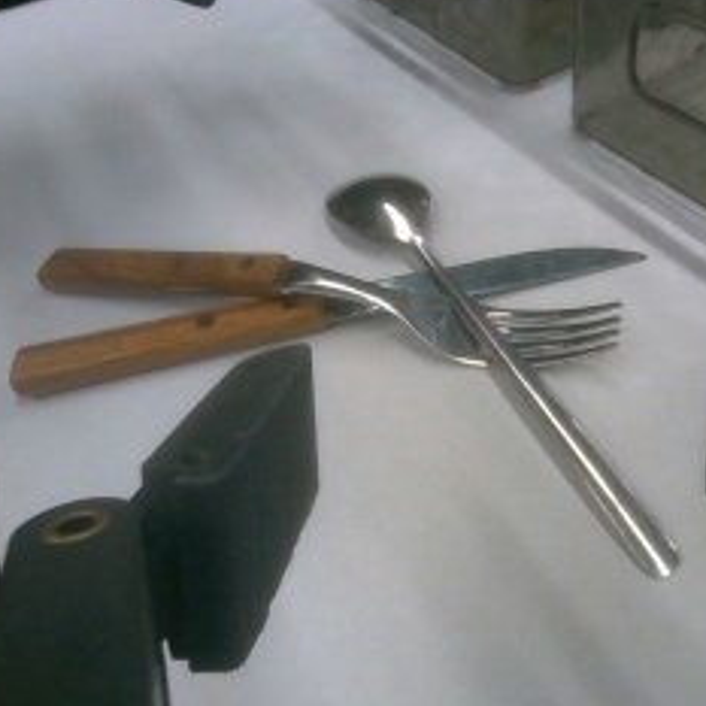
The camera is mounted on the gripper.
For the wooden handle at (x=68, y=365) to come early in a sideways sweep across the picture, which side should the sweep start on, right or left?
left
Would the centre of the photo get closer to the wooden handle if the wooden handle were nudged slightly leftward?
no
